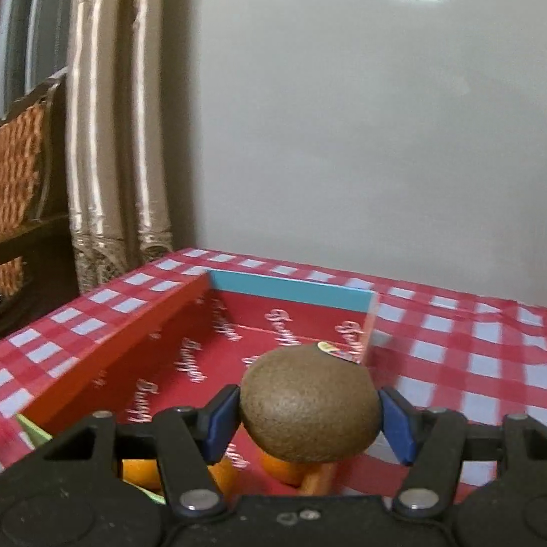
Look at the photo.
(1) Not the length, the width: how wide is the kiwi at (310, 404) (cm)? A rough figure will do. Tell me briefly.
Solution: Around 5 centimeters across.
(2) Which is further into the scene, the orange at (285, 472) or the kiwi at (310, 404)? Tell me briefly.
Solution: I'd go with the orange.
